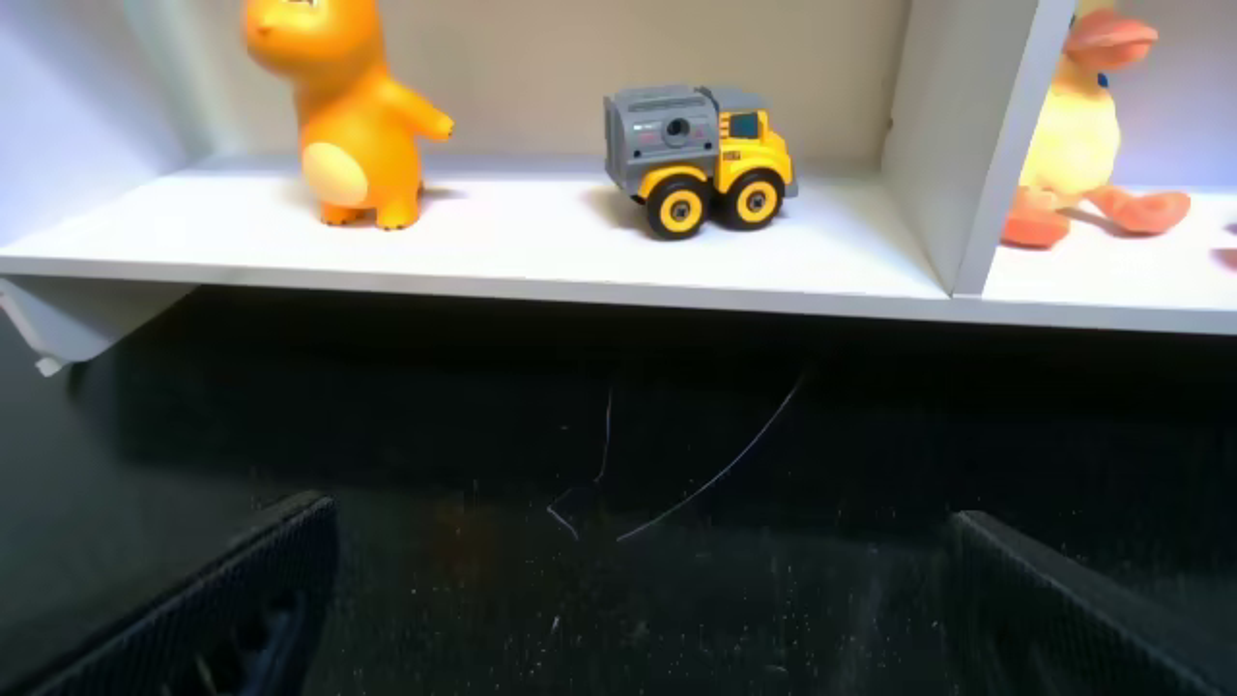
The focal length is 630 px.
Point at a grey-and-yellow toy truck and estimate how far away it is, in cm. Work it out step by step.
Position in the image: (692, 142)
Edge pixels: (695, 89), (705, 215)
Size in pixels = √((705 − 695)² + (215 − 89)²) = 126 px
Physical size ≈ 6.3 cm
Depth = focal length × physical size ÷ size in pixels = 630 × 6.3 ÷ 126 = 31.5 cm
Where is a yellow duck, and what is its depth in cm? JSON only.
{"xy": [1075, 144], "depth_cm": 31.0}
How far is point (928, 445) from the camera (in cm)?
32.6
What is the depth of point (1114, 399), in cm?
34.9
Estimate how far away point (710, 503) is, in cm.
30.0
